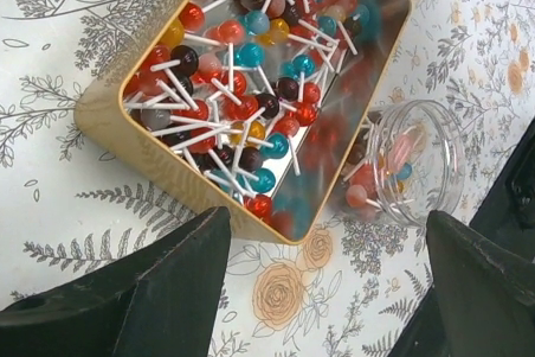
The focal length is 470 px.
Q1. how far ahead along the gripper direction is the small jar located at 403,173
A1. approx. 12.8 centimetres

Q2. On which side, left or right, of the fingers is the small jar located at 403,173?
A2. right

